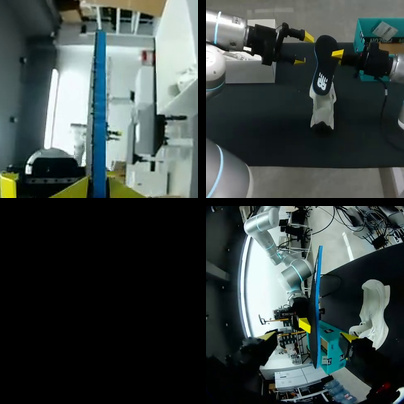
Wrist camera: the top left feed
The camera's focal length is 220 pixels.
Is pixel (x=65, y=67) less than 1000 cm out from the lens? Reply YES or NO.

YES

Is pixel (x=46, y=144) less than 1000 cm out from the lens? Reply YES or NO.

YES

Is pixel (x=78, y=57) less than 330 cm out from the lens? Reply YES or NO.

NO

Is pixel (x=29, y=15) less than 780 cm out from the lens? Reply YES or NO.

YES

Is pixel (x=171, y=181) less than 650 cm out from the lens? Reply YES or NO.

YES

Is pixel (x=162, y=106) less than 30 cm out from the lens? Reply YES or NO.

NO

